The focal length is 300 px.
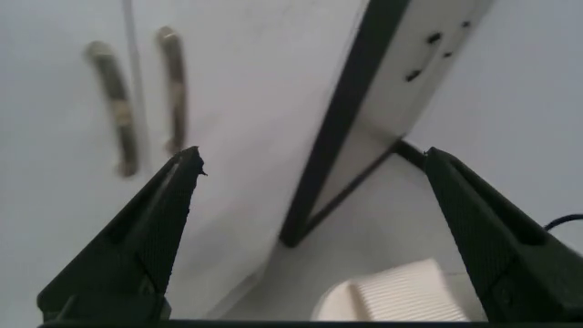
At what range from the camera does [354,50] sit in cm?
40.1

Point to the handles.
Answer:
(171, 87)
